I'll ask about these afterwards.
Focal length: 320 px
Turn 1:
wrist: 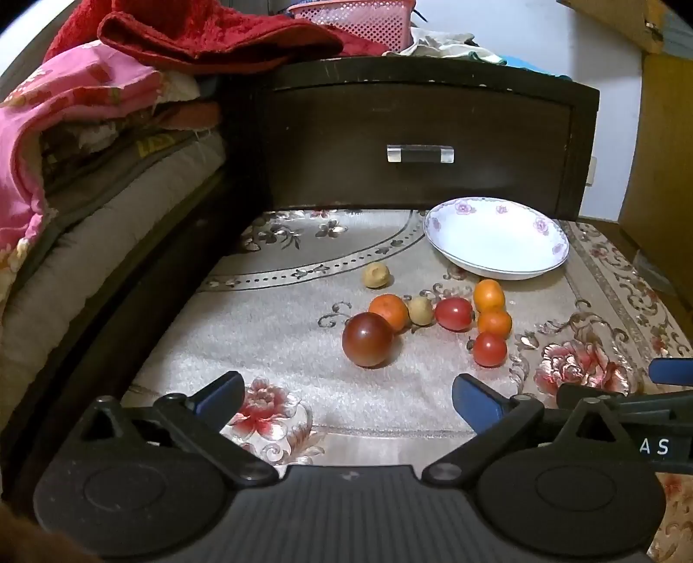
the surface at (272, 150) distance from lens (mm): 415
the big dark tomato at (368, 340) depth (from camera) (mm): 235
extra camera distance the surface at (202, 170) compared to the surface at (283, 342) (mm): 98
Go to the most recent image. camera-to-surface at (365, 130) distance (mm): 384
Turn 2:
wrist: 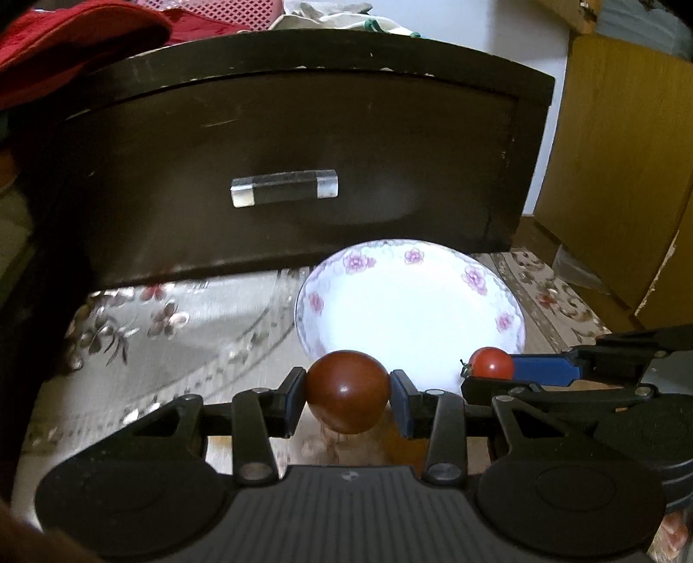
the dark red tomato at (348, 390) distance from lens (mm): 130
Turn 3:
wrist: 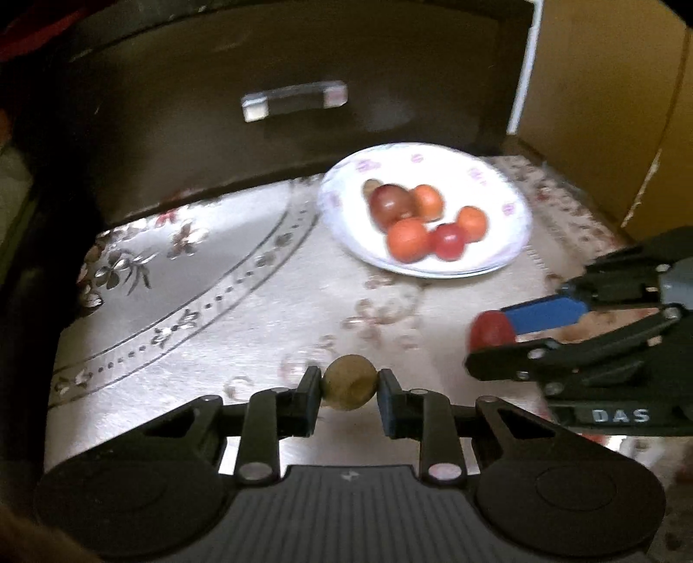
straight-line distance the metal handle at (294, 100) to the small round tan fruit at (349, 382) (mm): 231
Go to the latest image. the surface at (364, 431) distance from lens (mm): 173
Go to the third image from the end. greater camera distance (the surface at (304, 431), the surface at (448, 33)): surface at (448, 33)
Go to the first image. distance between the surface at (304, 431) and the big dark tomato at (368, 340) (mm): 80
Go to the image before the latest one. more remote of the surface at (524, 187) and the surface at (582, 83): surface at (582, 83)
